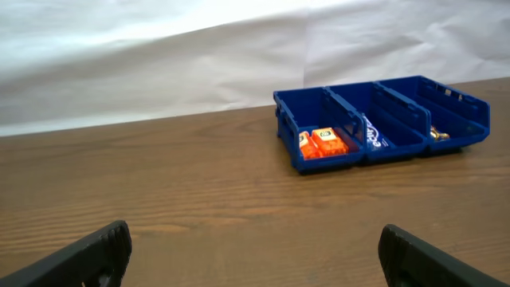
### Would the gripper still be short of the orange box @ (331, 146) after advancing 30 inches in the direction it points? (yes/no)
No.

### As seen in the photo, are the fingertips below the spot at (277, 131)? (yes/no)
Yes.

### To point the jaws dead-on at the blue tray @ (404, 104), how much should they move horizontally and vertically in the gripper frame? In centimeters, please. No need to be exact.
The alignment correction needed for the blue tray @ (404, 104) in the tool frame is 23 centimeters to the right and 5 centimeters down.

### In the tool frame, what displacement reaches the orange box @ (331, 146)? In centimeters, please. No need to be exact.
It's 11 centimeters to the right, 11 centimeters down and 29 centimeters forward in the gripper's frame.

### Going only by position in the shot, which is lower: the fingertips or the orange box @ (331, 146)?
In the shot, the fingertips appear lower than the orange box @ (331, 146).

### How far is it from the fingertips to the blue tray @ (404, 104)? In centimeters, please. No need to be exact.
My estimate: 41 centimeters.

